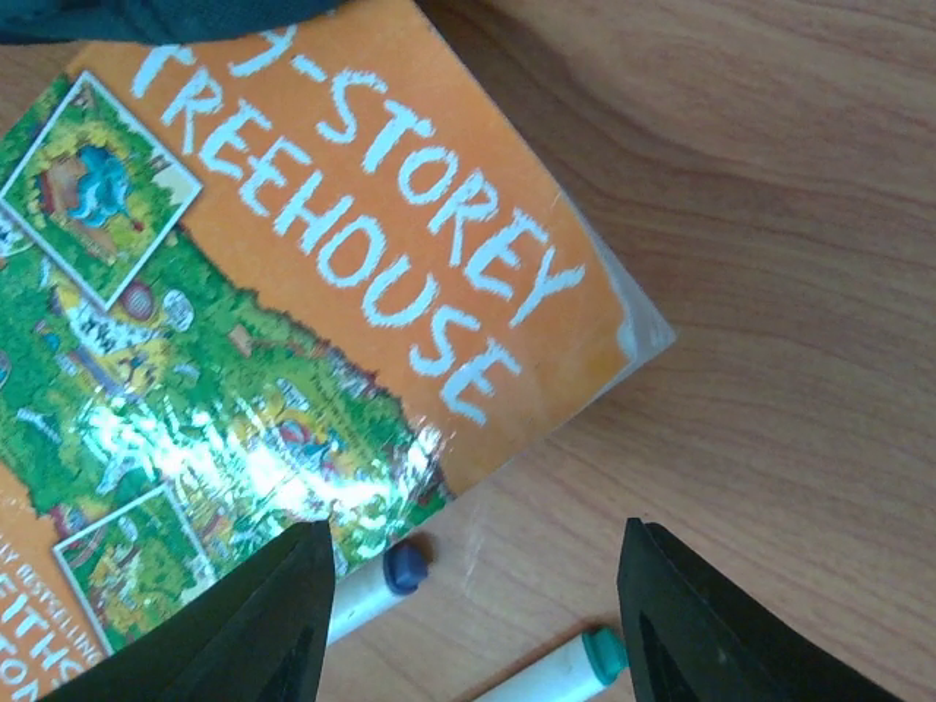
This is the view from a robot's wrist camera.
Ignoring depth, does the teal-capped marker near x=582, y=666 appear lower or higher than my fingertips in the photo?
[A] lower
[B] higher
A

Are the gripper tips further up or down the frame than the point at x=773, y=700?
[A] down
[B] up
B

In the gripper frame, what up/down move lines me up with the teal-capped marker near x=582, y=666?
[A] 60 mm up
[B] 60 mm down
B

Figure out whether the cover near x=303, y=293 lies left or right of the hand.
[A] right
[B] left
B

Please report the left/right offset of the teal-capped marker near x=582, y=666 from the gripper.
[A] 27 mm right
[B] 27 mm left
A

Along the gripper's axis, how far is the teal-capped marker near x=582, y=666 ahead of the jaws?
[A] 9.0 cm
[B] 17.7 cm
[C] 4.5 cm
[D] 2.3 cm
D

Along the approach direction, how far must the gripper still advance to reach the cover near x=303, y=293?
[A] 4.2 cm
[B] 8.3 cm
A

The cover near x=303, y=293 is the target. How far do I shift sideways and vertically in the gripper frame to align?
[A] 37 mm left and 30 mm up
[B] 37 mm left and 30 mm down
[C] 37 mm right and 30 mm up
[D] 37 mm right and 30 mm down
A

